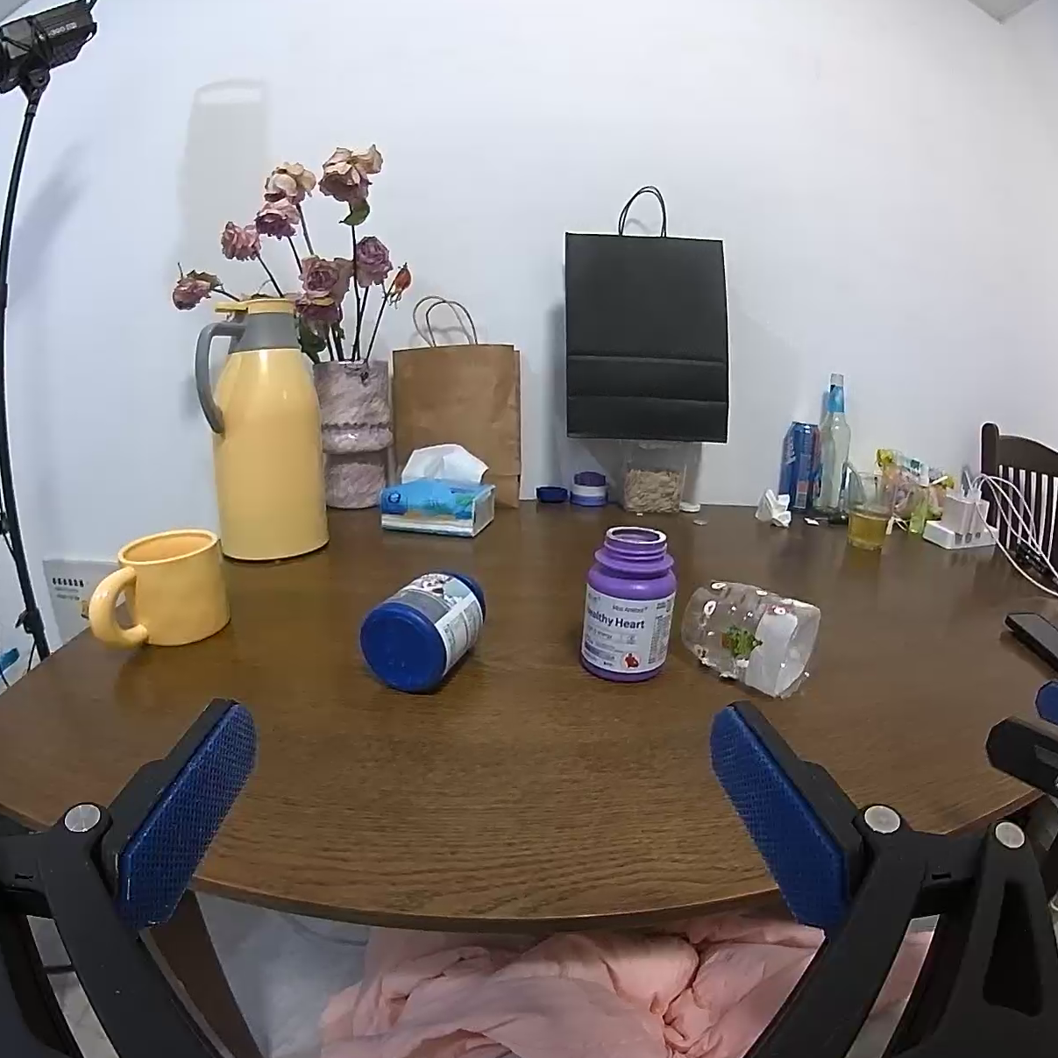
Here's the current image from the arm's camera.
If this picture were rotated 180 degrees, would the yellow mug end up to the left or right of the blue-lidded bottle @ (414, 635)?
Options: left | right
right
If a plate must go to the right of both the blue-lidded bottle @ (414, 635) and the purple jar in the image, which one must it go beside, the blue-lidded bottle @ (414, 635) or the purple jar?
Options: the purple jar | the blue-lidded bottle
the purple jar
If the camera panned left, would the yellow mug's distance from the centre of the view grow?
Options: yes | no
no
